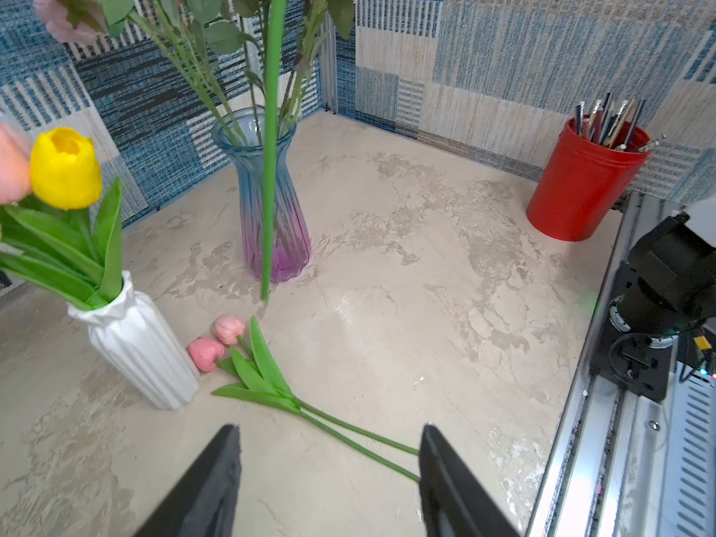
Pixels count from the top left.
The range from the camera to pixel (27, 152) is 6.8 inches.
Ranking pixel (503, 441) and pixel (451, 55) by depth, the farther comes out as pixel (451, 55).
In this photo, of pixel (150, 52) and pixel (267, 333), the one closer to the camera is pixel (267, 333).
